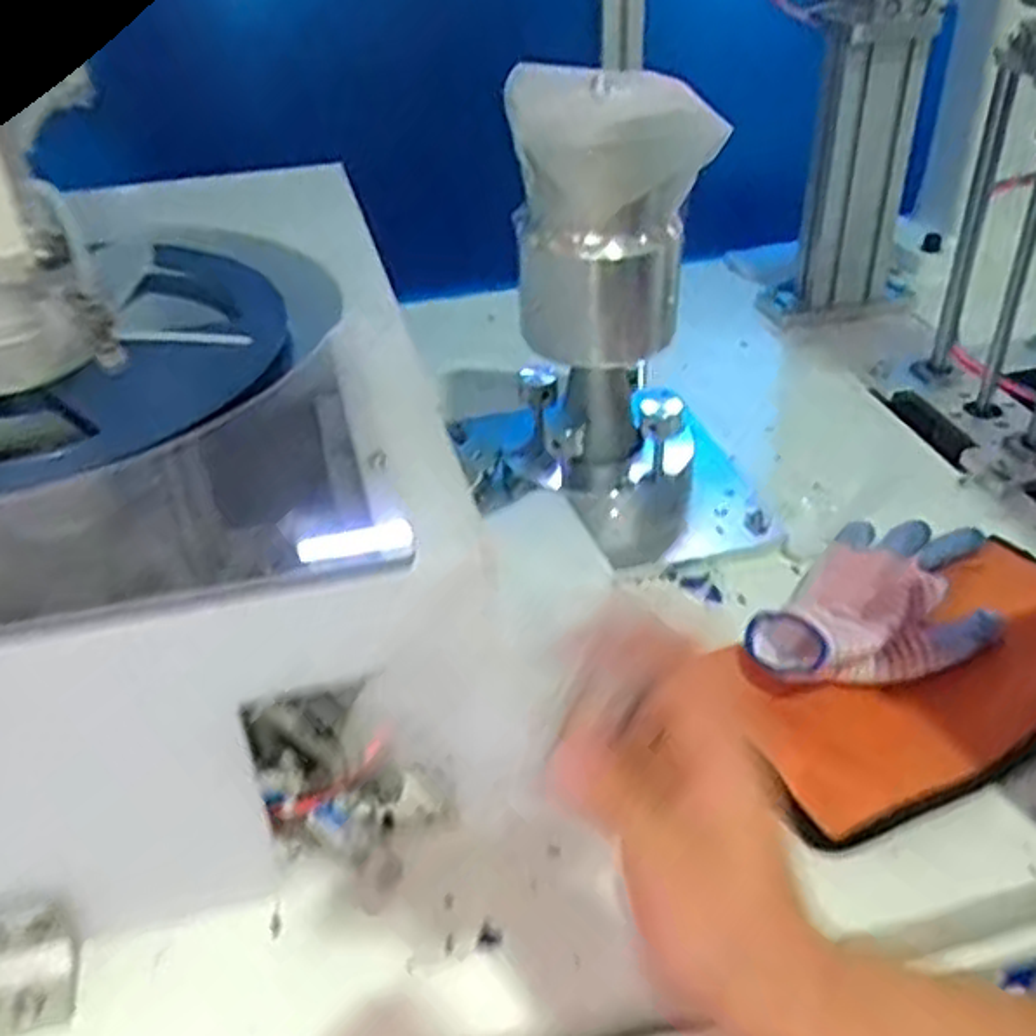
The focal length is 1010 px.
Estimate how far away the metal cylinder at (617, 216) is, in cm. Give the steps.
Edge pixels: (617, 71), (617, 368)
Actual size ≈ 19.5 cm
Size in pixels = 368 - 71 = 297 px
Distance from the camera = focal length * actual size / size in pixels = 1010 * 19.5 / 297 = 66.3 cm
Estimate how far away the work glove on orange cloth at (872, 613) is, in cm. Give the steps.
Edge pixels: (744, 633), (1003, 631)
Actual size ≈ 16.1 cm
Size in pixels = sqrt((1003 - 744)^2 + (633 - 631)^2) = 259 px
Distance from the camera = focal length * actual size / size in pixels = 1010 * 16.1 / 259 = 62.8 cm
